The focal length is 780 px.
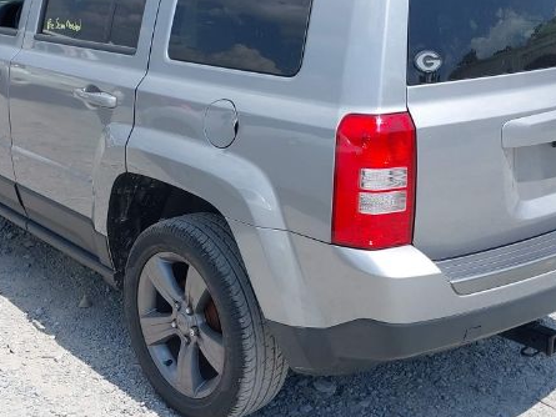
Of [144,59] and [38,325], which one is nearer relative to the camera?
[144,59]

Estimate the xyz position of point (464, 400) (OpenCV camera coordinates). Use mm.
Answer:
(753, 779, 3370)

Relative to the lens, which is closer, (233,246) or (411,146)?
(411,146)

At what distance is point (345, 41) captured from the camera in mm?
2372

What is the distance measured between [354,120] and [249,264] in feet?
2.10

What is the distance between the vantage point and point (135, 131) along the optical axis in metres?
2.98

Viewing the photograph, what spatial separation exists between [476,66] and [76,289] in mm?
2517

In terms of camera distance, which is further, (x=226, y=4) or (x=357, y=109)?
(x=226, y=4)

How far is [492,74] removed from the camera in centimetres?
256

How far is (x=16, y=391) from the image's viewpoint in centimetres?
323

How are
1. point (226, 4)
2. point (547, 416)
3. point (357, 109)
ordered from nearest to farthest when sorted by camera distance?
point (357, 109) → point (226, 4) → point (547, 416)

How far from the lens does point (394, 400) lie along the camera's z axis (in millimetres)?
3355

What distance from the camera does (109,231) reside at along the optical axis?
3283mm

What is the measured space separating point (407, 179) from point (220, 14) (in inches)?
37.0

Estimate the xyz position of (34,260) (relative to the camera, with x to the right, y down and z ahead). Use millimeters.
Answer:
(-1413, 304, 4453)

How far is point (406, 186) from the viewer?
7.83 ft

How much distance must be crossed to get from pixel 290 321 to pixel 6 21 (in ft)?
7.85

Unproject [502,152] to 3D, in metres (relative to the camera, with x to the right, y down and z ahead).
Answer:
(0.71, -0.18, 2.57)

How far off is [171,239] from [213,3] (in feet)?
2.91

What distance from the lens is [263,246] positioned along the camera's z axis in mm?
2576

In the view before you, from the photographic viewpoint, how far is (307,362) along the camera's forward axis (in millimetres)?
2645

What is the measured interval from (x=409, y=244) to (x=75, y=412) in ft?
5.09

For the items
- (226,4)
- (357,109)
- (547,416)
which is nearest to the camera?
(357,109)
